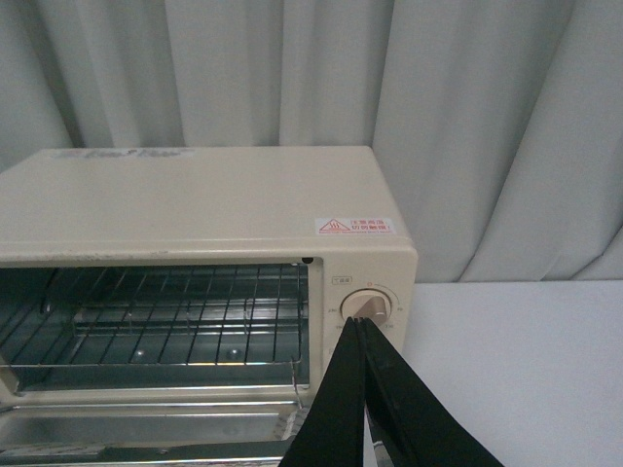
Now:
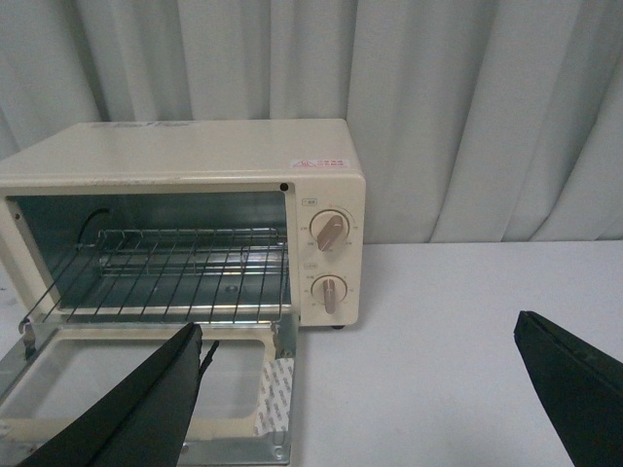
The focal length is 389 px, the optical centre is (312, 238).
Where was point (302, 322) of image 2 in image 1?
hidden
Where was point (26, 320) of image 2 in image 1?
out of view
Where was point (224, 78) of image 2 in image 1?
[224, 96]
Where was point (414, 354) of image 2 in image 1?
hidden
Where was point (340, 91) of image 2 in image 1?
[365, 113]
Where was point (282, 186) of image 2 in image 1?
[306, 259]
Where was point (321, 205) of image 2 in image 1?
[357, 284]
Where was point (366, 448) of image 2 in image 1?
out of view
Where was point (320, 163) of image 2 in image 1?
[354, 225]
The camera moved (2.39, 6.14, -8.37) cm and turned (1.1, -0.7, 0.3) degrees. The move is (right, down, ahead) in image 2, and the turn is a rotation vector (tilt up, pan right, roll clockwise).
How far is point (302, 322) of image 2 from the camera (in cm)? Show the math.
In image 1: hidden, so can't triangulate
Estimated depth ≈ 40.3 cm
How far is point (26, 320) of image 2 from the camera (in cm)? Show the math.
In image 1: out of view, so can't triangulate
Estimated depth ≈ 38.9 cm
